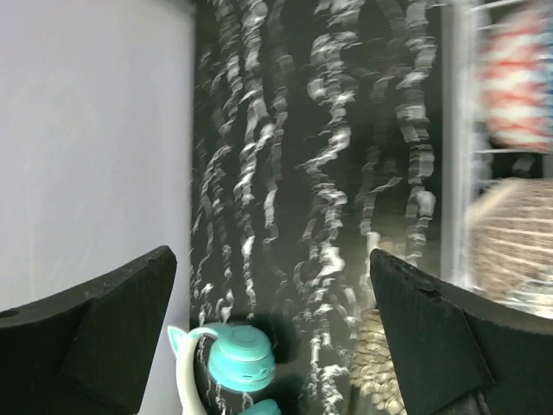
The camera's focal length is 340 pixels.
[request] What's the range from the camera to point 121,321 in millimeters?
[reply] around 96 mm
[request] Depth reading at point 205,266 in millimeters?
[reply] around 521 mm
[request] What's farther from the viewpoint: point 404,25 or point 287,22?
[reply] point 287,22
